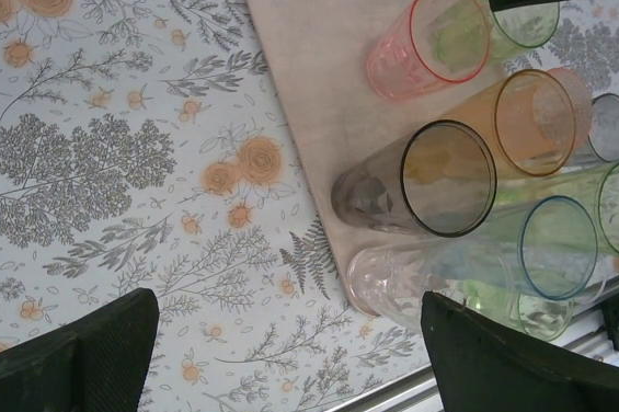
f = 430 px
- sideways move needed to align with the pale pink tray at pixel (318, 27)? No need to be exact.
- Right 0.03 metres
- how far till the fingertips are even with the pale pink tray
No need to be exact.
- 0.35 metres
